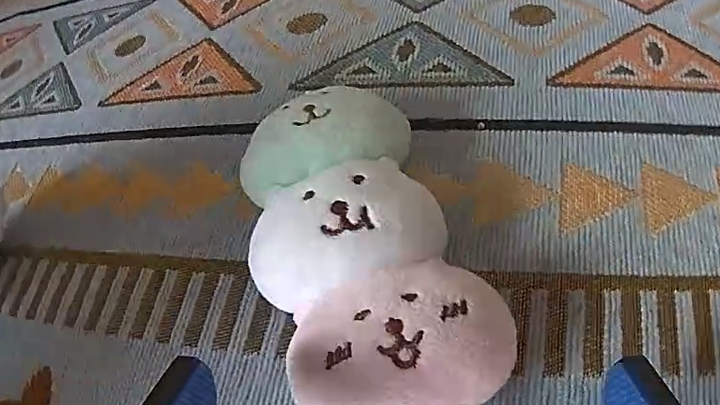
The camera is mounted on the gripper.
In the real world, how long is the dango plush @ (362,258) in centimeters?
Lengthwise, the dango plush @ (362,258) comes in at around 5.1 cm.
